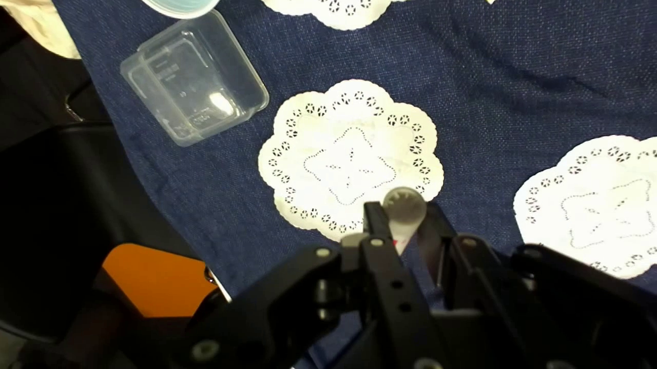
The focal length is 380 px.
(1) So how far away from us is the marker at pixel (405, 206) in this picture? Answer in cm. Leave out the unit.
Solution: 16.1
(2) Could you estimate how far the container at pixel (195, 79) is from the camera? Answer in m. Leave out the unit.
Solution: 0.419
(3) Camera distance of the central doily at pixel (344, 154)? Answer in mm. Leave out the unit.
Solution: 500
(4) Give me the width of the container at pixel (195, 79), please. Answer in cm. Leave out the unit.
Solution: 13.0
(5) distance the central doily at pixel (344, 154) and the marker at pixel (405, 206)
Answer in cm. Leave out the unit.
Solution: 34.3
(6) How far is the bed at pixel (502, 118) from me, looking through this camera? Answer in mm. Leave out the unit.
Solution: 437
